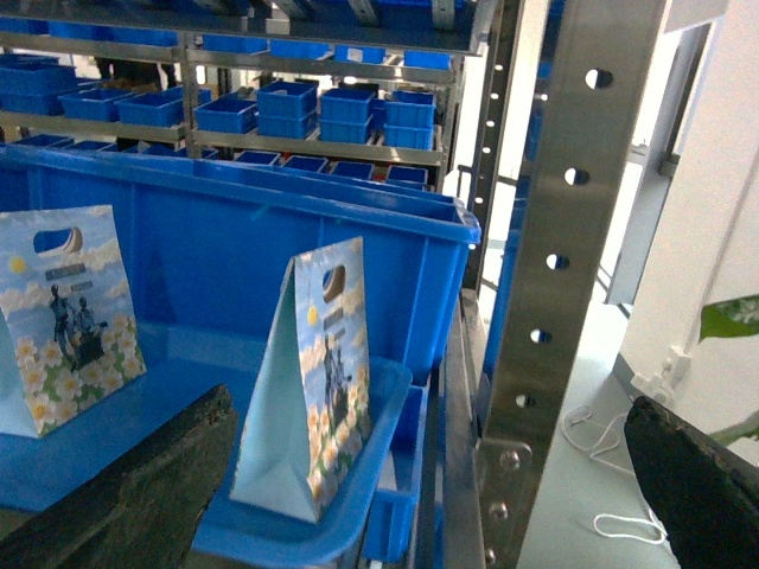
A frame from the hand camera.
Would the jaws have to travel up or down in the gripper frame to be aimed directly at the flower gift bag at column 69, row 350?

down

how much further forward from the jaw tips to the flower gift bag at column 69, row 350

~21.1 cm

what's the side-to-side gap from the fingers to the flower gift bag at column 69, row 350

left 25.9 cm

